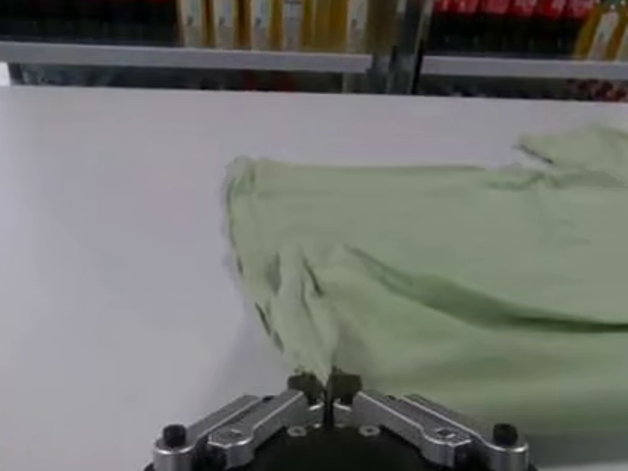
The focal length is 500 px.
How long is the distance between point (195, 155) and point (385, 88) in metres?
0.749

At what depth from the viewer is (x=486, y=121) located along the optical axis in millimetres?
638

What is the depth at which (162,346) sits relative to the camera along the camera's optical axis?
0.273 m

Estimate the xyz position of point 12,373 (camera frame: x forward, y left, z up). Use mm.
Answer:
(246, 155, -71)

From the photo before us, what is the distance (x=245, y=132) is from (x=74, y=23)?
0.741 metres

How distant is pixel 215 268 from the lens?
337 mm

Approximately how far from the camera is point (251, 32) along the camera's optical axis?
1106mm

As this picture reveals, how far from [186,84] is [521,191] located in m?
1.069

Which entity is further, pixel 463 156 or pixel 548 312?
pixel 463 156

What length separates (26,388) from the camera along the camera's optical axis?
240 mm

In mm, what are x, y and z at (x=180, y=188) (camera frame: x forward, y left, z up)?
(427, 115, 40)

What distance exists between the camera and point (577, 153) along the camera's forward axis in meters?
0.555

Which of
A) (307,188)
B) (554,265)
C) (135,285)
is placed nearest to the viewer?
(135,285)

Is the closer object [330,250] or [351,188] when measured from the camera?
[330,250]

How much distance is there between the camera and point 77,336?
272 millimetres

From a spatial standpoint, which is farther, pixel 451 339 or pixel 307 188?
pixel 307 188

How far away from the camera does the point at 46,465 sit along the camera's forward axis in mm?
207

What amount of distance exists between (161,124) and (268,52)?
0.642 metres

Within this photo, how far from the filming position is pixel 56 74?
4.122 feet

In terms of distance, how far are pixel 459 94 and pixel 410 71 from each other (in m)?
0.337

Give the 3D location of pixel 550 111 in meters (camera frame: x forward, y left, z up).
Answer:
(0.693, -0.321, 0.168)

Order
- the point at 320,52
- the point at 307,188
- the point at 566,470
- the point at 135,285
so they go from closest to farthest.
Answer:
the point at 566,470, the point at 135,285, the point at 307,188, the point at 320,52

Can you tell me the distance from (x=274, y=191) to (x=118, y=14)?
844 millimetres
